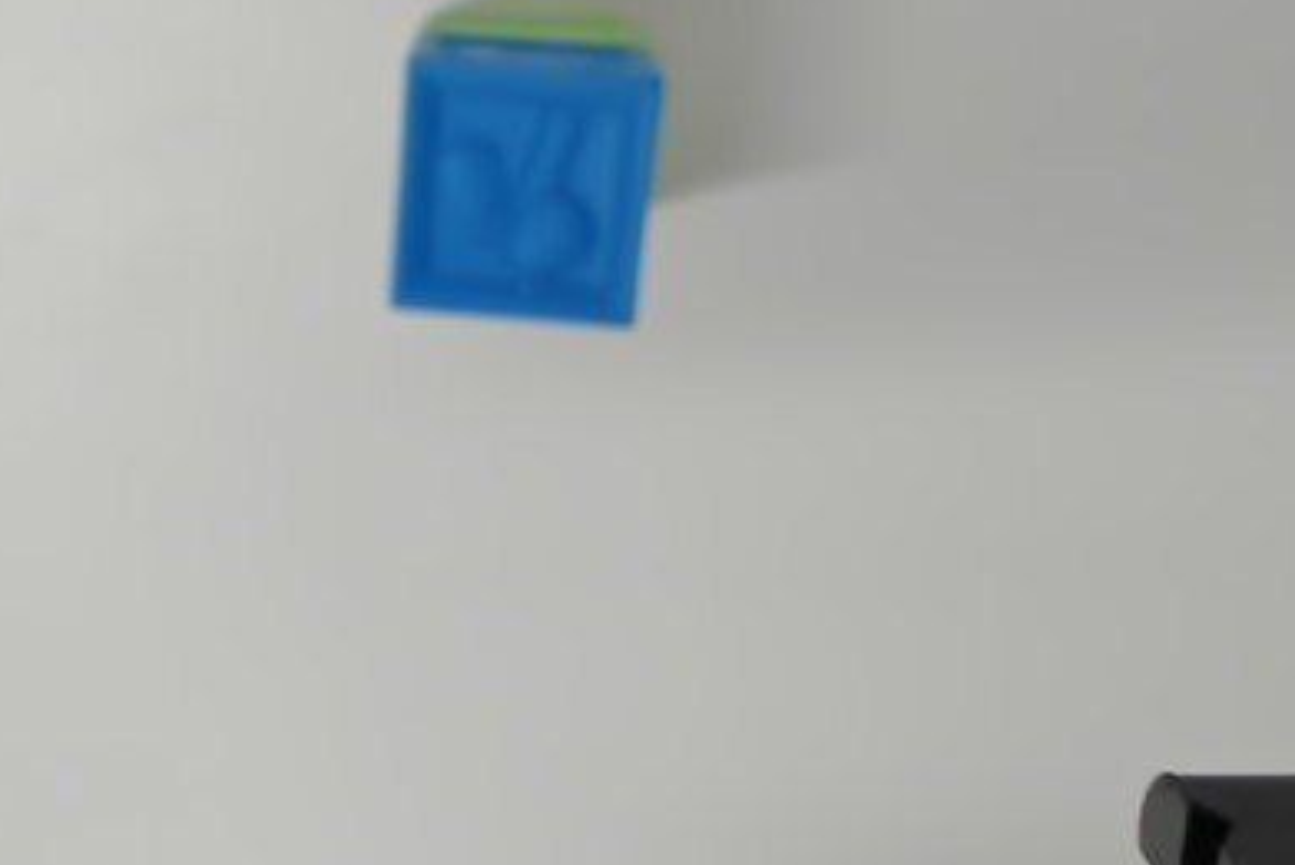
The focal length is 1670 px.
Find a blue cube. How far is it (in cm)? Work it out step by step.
Pixel: (528, 130)
Opposite edges: (405, 167), (649, 186)
Span in the image = √((649 − 405)² + (186 − 167)²) = 245 px
Physical span ≈ 5.1 cm
Depth = focal length × physical span ÷ span in the image = 1670 × 5.1 ÷ 245 = 34.8 cm
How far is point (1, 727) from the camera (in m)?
0.508
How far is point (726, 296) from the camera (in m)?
0.467
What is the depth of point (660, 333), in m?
0.470
